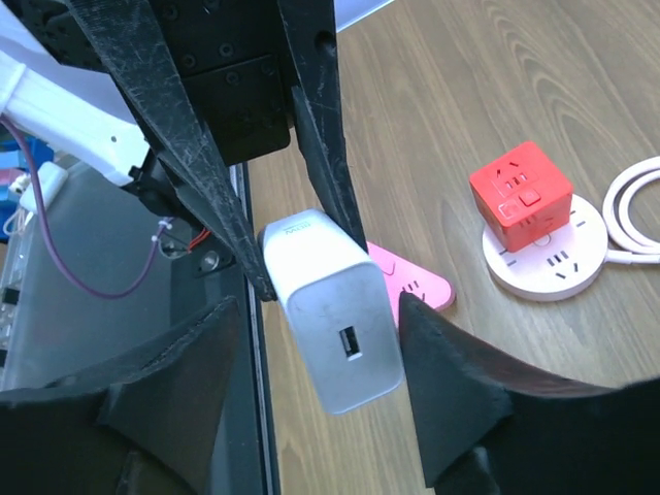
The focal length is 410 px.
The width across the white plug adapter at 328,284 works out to 31 millimeters.
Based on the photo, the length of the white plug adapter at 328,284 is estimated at 74 millimeters.
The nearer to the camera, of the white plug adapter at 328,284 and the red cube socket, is the white plug adapter.
